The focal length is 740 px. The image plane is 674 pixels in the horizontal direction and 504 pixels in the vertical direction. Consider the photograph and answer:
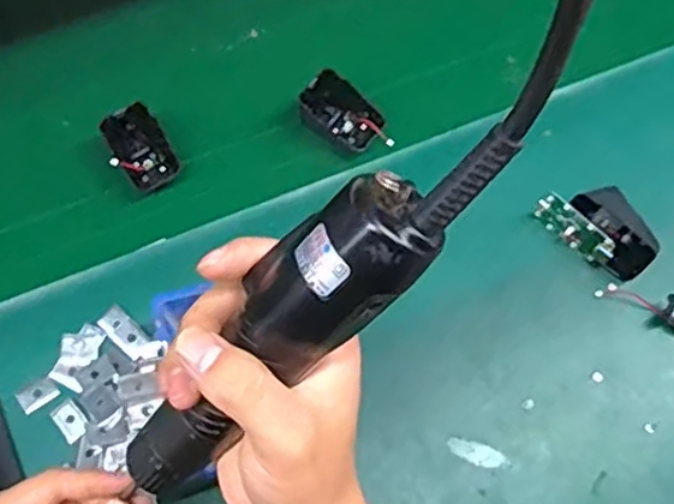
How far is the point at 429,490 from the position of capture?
51.7 centimetres

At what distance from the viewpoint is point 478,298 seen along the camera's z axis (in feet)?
1.911

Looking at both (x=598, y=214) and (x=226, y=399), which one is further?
(x=598, y=214)

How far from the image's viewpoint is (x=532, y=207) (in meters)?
0.611

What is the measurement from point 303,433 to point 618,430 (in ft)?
1.137

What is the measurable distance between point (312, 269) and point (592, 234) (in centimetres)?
39.1

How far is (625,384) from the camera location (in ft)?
1.838

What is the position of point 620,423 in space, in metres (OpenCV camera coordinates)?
(0.195, 0.120, 0.548)

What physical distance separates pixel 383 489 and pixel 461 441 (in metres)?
0.066

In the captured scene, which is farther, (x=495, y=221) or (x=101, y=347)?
(x=495, y=221)

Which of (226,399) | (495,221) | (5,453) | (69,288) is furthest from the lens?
(495,221)

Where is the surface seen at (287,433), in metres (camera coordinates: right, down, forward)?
(-0.018, 0.067, 0.270)

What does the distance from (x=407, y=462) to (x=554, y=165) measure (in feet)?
0.904

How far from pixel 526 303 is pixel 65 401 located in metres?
0.351

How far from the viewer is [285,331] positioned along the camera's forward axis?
266 millimetres

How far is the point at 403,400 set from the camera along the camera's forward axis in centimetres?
54.1

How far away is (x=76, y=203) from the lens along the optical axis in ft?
1.909

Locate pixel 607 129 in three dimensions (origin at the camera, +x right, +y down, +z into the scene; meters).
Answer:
(0.220, -0.101, 0.651)

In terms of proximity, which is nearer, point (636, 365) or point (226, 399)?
point (226, 399)

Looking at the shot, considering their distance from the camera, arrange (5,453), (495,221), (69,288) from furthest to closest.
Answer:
1. (495,221)
2. (69,288)
3. (5,453)

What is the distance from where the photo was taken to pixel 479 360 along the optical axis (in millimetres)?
562

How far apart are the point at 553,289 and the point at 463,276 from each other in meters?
0.067

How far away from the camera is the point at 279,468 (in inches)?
10.85
